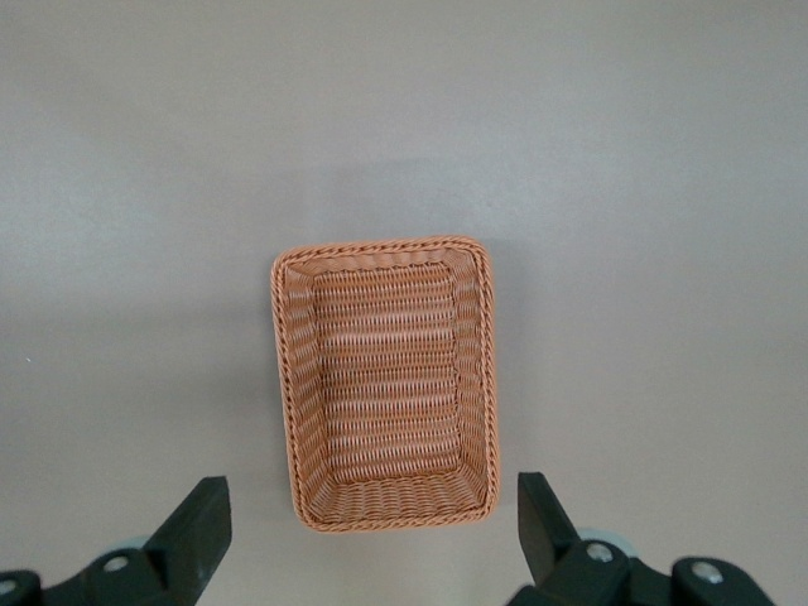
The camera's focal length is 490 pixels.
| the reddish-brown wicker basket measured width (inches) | 9.5 |
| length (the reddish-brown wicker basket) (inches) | 13.3 |
